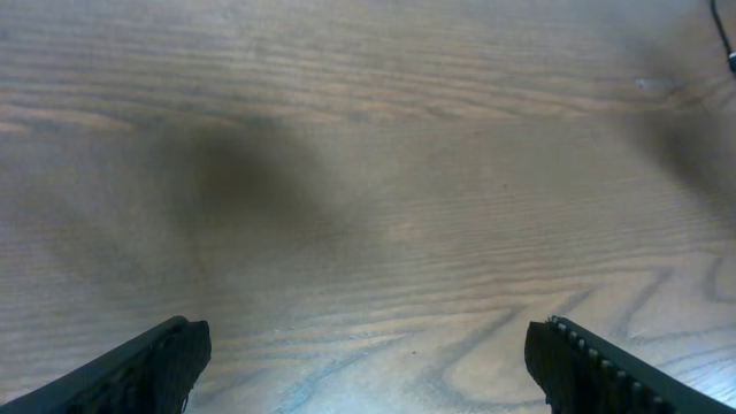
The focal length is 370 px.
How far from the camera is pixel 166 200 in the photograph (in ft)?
0.847

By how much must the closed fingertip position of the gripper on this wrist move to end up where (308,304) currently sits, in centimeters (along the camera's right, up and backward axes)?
(-4.3, -3.5, -17.0)

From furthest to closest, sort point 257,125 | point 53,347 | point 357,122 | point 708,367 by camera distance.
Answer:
point 708,367 → point 357,122 → point 257,125 → point 53,347

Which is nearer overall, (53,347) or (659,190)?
(53,347)

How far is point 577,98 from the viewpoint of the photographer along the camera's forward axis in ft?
1.378

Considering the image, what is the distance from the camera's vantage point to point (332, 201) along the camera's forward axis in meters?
0.294

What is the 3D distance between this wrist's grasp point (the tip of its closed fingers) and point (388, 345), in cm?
19.0

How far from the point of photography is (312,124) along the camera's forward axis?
310 mm

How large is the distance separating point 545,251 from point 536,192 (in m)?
0.057

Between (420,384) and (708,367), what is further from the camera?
(708,367)

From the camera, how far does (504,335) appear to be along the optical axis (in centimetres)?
30.3

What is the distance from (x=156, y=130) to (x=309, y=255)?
144 millimetres

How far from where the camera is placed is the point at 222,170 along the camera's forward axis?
27.6 centimetres

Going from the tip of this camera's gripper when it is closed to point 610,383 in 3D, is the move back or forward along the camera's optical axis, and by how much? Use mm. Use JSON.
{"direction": "back", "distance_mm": 22}

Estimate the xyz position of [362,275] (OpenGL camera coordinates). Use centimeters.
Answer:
(-0.6, -5.1, -28.3)

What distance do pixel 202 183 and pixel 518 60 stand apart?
34.7cm

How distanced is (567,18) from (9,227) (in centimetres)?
57.7

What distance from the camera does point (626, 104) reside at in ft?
1.454

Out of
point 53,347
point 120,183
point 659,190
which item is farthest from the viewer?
point 659,190

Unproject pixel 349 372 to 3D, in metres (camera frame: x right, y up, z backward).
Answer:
(-0.015, -0.114, -0.259)

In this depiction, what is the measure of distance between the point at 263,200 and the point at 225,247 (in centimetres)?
4.3

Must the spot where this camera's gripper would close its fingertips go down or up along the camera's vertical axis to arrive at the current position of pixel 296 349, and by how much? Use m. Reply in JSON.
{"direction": "down", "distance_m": 0.063}

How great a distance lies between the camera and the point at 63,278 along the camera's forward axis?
0.745 feet

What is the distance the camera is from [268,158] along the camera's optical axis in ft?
0.951

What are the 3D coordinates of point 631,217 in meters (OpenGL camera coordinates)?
(0.273, -0.011, -0.387)

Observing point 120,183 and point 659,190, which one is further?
point 659,190

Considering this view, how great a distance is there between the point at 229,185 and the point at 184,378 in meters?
0.196
